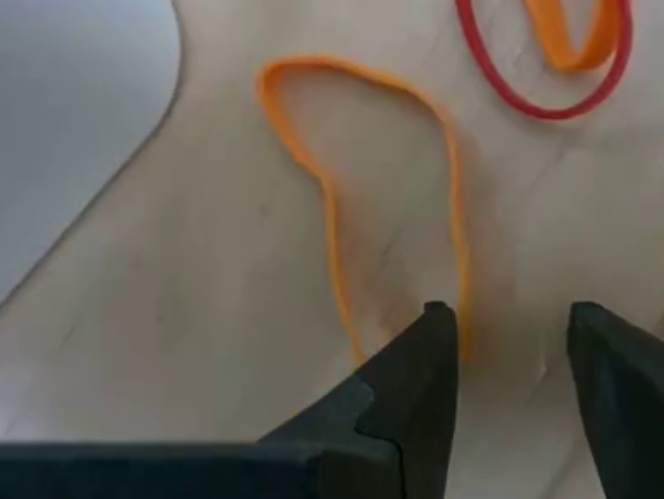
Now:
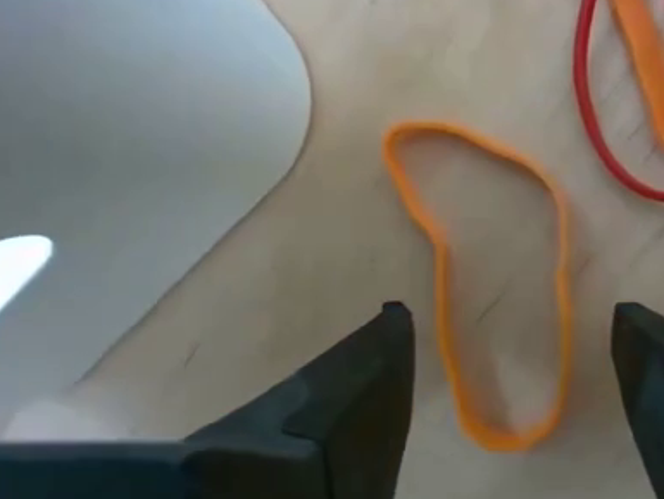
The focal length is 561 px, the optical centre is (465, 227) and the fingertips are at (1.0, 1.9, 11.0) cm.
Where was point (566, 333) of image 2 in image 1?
[464, 274]
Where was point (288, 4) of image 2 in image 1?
out of view
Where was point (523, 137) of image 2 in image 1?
[408, 65]
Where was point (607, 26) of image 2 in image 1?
out of view
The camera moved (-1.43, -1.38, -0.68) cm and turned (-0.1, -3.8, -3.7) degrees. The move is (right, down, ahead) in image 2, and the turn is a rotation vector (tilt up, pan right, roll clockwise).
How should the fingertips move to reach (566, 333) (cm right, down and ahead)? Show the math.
Same point in image 1: (464, 274)
Lens distortion: small
Without the rotation = (464, 274) rotated by (0.1, 3.8, 3.7) degrees = (498, 274)
Shift in x = 498 - 566 = -68 px
Pixels from centre = 498 - 465 = 33 px
Depth = (focal length · move right - pixels from centre · move ahead) / shift = (561 · (-1.43) - 33 · (-0.68)) / (-68) = (-802.23 - (-22.44)) / (-68) = -779.79 / (-68) = 11.5 cm
Right of the camera = (x - centre x) · depth / focal length = (566 - 465) · 11.5 / 561 = 2.1 cm
Down from the camera = (y - centre y) · depth / focal length = (333 - 227) · 11.5 / 561 = 2.2 cm
Offset = (right, down, depth) - fingertips = (2.1, 2.2, 11.5) - (1.0, 1.9, 11.0) = (1.1, 0.3, 0.5) cm
Between the fingers? yes
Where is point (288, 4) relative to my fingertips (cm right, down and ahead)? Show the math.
Same point in image 1: out of view, so can't triangulate
Estimated depth ≈ 13.0 cm
Right of the camera = (x - centre x) · depth / focal length = (288 - 465) · 13.0 / 561 = -4.1 cm
Down from the camera = (y - centre y) · depth / focal length = (4 - 227) · 13.0 / 561 = -5.2 cm
Offset = (right, down, depth) - fingertips = (-4.1, -5.2, 13.0) - (1.0, 1.9, 11.0) = (-5.1, -7.1, 2.0) cm
Between the fingers? no
